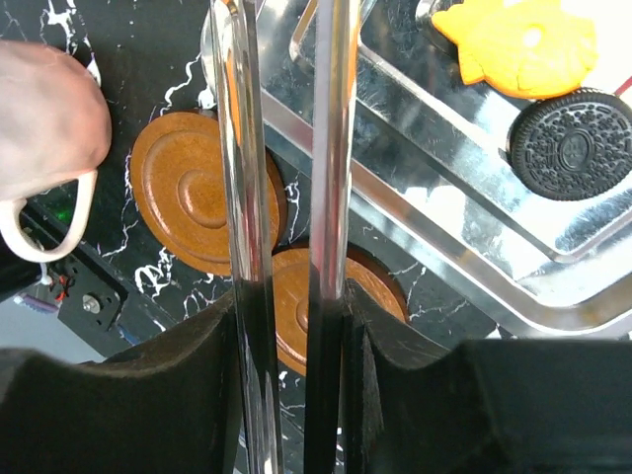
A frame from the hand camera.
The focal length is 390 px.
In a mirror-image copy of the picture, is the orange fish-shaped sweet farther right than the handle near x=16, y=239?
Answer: No.
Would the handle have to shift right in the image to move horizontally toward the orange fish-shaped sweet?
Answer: Yes.
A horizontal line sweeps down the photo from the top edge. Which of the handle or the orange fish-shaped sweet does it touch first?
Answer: The orange fish-shaped sweet.
